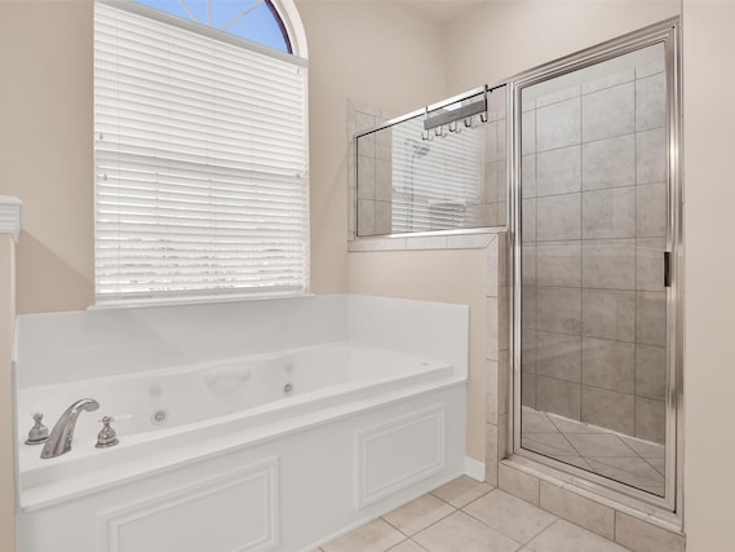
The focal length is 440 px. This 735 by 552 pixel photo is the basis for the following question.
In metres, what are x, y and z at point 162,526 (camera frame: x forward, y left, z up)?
(1.40, 0.66, -0.80)

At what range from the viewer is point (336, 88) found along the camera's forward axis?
3082 mm

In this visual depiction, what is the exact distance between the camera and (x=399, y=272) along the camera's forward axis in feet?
9.25

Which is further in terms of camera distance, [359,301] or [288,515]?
[359,301]

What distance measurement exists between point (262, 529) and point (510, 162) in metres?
2.02

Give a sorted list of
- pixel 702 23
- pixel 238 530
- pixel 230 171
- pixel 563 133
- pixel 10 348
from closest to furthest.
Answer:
pixel 10 348 < pixel 702 23 < pixel 238 530 < pixel 563 133 < pixel 230 171

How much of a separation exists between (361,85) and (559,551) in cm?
300

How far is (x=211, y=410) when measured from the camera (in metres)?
2.47

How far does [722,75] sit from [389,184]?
1995mm

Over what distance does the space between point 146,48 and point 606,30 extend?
2732 mm

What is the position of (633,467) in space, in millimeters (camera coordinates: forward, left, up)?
(1923, -1160, -834)

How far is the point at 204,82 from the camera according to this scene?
2506 millimetres

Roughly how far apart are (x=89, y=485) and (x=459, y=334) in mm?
1792

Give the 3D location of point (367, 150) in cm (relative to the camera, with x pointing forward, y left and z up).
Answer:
(313, 0, 89)

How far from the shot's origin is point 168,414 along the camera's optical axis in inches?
91.5

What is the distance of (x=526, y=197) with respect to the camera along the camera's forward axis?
225cm

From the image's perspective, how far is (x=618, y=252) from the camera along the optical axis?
6.54 feet

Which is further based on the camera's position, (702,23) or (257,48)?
(257,48)

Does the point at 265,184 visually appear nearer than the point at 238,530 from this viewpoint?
No

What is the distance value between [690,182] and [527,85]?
3.66 ft

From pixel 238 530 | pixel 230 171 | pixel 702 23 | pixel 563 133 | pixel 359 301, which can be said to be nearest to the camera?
pixel 702 23

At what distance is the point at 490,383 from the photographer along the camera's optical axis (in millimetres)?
2294

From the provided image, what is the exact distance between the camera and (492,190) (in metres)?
2.39
